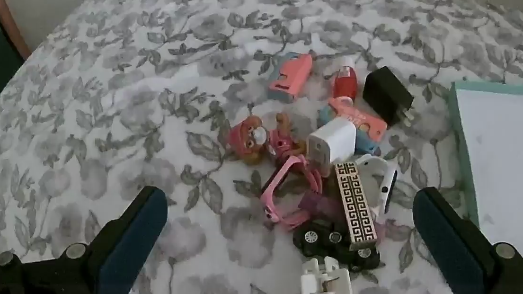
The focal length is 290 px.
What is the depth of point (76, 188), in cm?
27.8
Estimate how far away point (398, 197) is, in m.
0.253
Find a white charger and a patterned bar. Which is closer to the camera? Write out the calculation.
White charger: pixel (332, 143), depth: about 24.6 cm
Patterned bar: pixel (355, 204), depth: about 21.4 cm
Comparison: 21.4 < 24.6
Closer to the camera: patterned bar
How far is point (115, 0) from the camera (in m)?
0.610
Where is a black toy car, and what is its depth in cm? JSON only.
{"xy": [328, 242], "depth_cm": 20.5}
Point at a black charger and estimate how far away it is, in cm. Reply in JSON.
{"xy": [385, 93], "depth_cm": 28.9}
